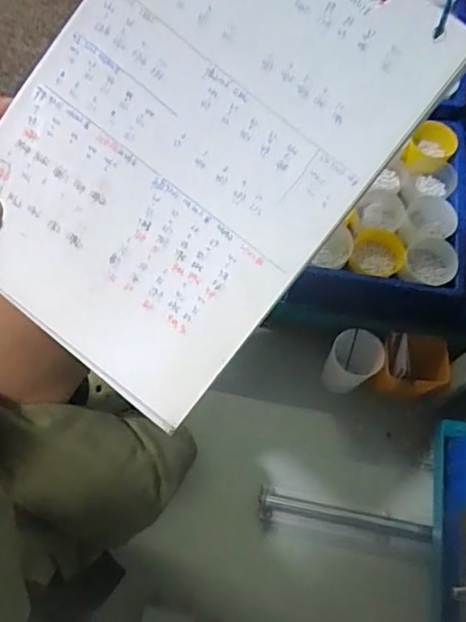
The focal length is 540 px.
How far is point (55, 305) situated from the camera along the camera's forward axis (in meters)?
0.336

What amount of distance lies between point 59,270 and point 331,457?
520mm

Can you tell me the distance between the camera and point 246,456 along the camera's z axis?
730mm

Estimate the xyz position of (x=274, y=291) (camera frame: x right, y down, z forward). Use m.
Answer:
(0.025, -0.012, 0.341)

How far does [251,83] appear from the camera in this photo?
331mm

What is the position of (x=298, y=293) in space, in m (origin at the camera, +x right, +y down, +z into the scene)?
(0.086, -0.023, 0.742)

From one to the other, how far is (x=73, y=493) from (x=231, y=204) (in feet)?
0.834

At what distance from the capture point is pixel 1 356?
40.5 centimetres

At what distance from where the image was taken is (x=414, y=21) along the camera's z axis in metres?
0.328

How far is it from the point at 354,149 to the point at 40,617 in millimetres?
378

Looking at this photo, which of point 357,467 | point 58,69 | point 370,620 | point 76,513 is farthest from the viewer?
point 357,467

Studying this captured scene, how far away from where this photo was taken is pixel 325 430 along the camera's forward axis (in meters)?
0.764

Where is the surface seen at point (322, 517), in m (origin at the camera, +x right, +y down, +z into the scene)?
(0.111, 0.261, 0.700)

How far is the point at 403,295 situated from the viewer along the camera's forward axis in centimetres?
69.8

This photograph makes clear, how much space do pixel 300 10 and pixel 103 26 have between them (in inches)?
4.60

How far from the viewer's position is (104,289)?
1.110ft

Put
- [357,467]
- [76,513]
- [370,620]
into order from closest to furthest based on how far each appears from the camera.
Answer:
[76,513], [370,620], [357,467]

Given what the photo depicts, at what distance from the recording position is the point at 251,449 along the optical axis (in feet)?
2.407

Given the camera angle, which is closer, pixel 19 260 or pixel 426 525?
pixel 19 260

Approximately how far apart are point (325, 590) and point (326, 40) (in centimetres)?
60.4

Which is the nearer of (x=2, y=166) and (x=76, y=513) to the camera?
(x=2, y=166)

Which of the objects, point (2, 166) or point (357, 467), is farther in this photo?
point (357, 467)

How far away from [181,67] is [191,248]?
0.356ft
